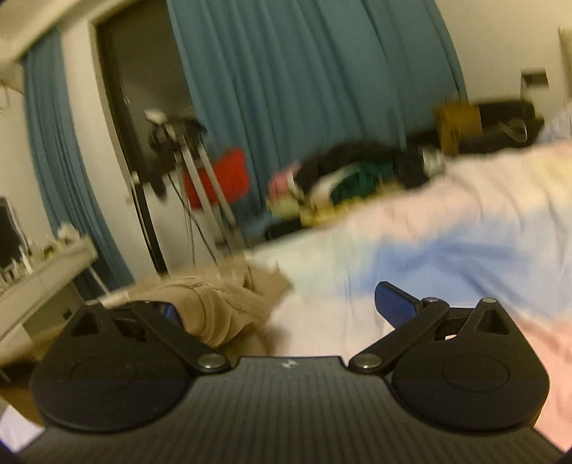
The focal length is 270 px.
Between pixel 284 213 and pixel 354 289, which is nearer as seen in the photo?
pixel 354 289

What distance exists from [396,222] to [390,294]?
0.360m

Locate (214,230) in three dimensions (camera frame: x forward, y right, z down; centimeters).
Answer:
(100.0, -29.3, 2.9)

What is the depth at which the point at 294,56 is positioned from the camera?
1.292 metres

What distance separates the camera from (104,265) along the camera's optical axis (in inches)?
59.86

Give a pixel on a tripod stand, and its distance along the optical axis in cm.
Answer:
[200,186], 94.5 cm

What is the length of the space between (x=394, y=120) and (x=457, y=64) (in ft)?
2.369

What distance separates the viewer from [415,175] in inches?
39.44

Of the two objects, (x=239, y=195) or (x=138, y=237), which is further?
(x=138, y=237)

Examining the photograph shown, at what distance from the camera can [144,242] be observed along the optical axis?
1.626 m

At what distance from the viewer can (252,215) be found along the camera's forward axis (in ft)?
4.741

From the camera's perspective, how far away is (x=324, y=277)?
376 mm

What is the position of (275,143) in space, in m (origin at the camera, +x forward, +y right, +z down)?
(1.429, -0.080, -0.439)

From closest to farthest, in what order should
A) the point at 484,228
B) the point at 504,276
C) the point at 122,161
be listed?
1. the point at 504,276
2. the point at 484,228
3. the point at 122,161

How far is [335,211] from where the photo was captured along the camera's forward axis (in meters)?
1.065

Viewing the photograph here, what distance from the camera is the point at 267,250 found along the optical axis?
52.9cm

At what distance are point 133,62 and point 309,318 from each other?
6.713 ft

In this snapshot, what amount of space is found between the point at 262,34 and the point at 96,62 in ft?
4.120
